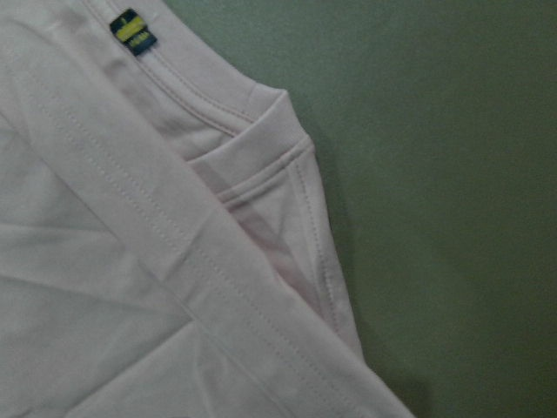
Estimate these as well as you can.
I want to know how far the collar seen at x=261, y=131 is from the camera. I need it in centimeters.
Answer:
16
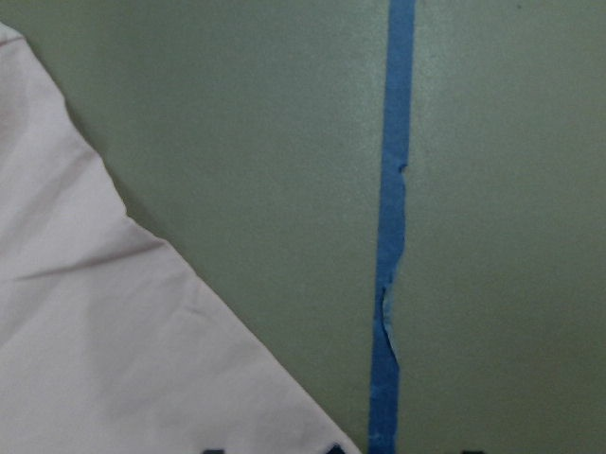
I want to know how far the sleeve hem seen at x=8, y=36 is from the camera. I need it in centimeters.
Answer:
18
